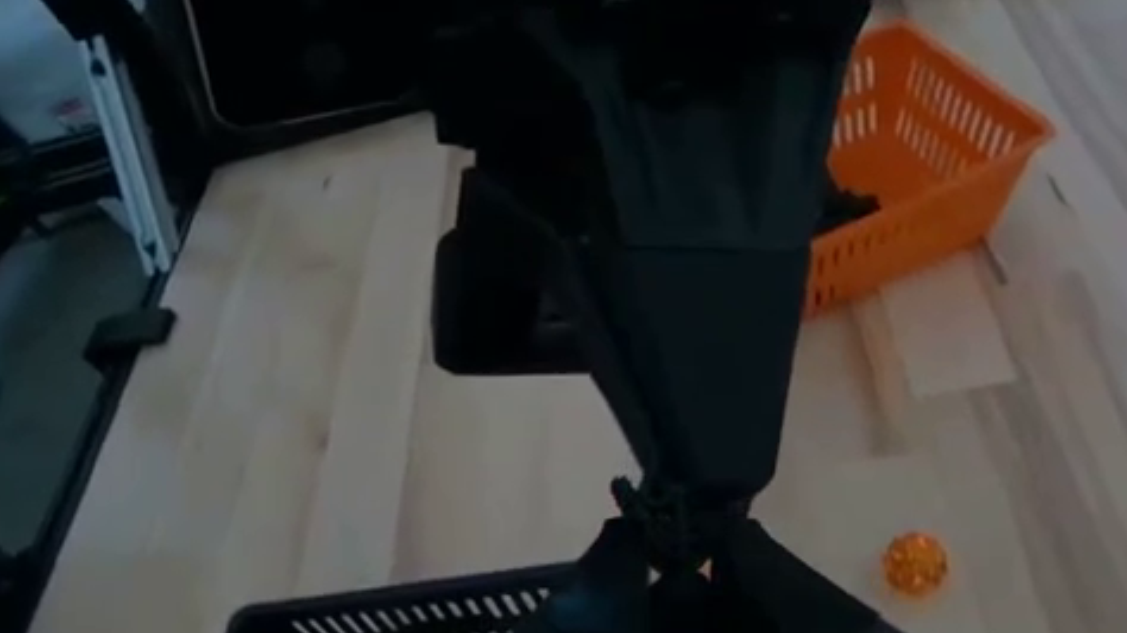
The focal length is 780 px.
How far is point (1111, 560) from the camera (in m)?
0.266
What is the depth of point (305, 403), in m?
0.414
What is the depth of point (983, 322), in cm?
33.3
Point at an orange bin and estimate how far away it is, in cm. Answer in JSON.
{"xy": [935, 132], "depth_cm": 37.2}
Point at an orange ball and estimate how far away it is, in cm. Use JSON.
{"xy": [914, 558], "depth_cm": 27.3}
